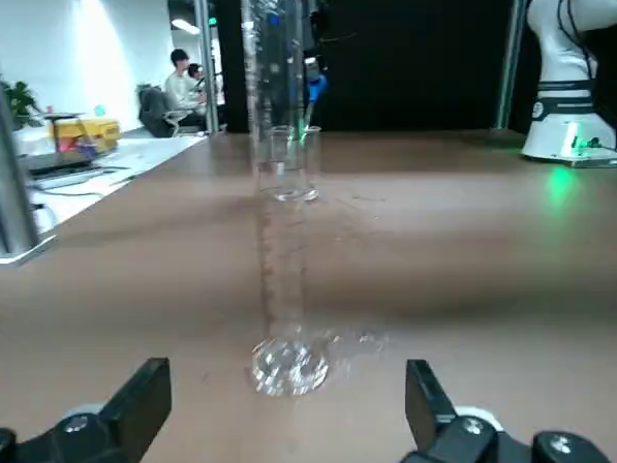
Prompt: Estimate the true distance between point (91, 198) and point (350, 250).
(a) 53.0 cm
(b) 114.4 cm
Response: (a) 53.0 cm

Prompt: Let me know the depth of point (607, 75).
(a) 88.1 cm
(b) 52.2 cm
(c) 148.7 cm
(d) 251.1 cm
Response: (a) 88.1 cm

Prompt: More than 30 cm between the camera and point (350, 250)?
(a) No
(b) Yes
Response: (b) Yes

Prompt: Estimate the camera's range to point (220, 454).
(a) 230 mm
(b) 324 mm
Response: (a) 230 mm

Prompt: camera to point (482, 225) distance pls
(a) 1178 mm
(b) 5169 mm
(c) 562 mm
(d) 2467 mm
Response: (c) 562 mm

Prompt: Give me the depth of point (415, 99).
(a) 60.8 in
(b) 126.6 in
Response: (a) 60.8 in

